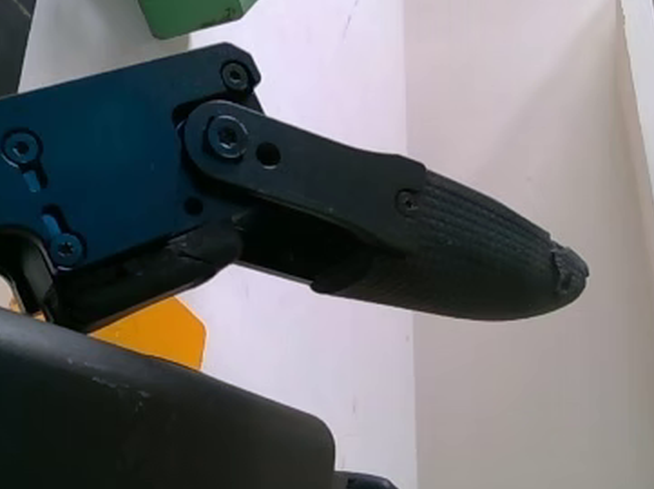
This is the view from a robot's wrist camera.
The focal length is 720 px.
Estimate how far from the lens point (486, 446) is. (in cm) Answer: 62.7 cm.
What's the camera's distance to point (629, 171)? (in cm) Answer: 64.9 cm.
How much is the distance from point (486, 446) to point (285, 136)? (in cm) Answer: 58.6 cm.
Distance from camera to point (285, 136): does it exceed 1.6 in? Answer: Yes.
